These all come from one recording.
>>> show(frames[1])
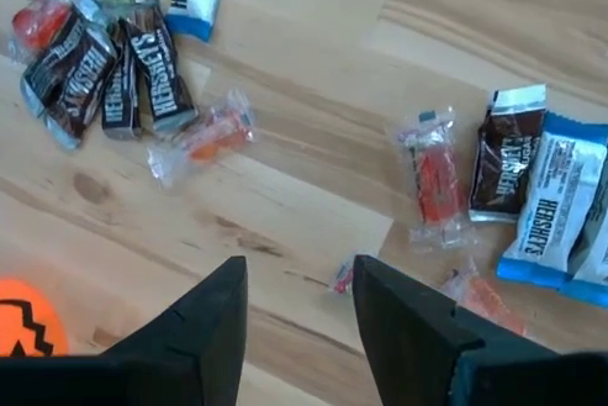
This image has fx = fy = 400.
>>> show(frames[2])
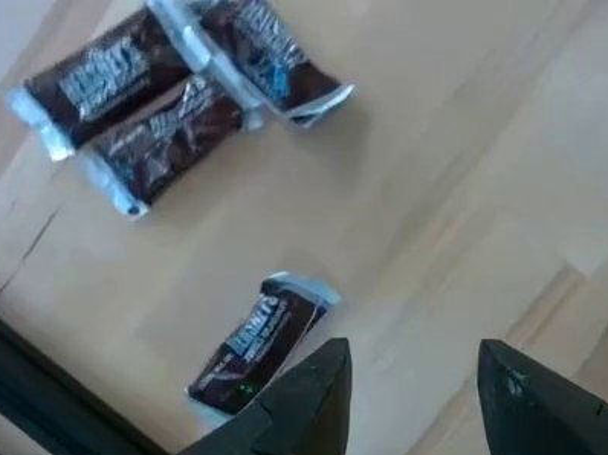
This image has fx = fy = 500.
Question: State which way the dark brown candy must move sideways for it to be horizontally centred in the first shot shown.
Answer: left

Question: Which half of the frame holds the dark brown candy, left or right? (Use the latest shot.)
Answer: left

